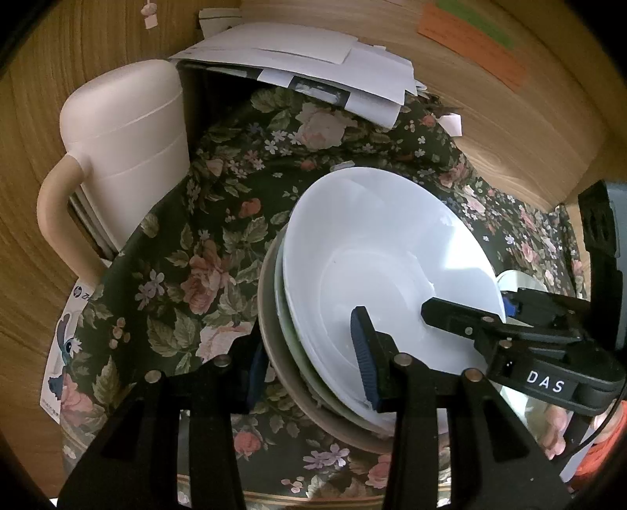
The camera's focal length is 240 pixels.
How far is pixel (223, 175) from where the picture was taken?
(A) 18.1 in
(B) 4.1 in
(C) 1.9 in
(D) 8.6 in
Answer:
D
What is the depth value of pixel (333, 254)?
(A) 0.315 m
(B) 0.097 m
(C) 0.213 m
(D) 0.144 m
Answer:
D
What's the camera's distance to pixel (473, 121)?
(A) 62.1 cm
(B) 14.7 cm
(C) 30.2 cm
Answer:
C
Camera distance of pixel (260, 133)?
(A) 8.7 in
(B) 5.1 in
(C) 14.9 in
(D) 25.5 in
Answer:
A
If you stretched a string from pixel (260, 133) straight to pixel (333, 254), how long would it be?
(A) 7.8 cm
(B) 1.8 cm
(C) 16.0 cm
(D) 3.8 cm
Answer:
C
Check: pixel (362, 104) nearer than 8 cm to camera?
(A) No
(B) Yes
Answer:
A
